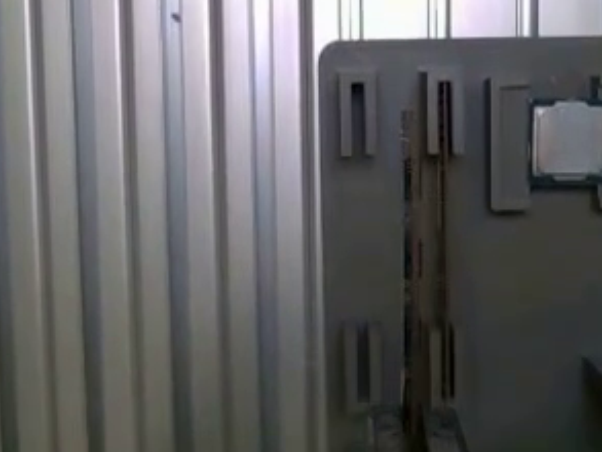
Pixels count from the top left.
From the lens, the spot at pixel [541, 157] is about 33.7 cm away.
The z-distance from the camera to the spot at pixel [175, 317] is 37.3 cm.
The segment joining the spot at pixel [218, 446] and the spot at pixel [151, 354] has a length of 5.3 cm.
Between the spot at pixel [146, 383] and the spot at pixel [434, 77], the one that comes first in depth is the spot at pixel [434, 77].
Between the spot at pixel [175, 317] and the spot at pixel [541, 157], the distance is 17.6 cm.
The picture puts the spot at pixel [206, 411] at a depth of 37.8 cm.
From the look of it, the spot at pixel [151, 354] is 37.6 cm from the camera.
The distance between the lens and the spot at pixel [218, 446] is 37.9 cm.
